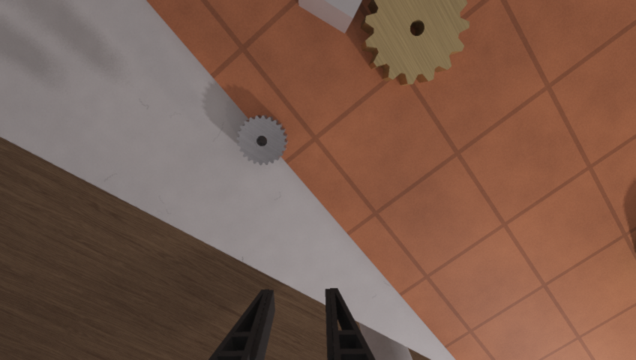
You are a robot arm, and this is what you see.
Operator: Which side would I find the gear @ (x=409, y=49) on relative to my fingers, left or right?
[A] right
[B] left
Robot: [A] right
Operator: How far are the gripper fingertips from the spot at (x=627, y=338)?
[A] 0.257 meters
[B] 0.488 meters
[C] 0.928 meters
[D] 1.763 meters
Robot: [A] 0.257 meters
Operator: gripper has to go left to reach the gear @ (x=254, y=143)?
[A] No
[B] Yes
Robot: [B] Yes
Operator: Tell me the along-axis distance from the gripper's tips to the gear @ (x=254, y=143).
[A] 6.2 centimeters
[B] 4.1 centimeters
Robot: [B] 4.1 centimeters
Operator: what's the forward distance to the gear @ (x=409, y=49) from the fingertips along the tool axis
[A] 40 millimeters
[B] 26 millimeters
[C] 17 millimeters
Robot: [A] 40 millimeters
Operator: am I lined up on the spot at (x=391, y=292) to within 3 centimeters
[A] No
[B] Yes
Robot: [A] No
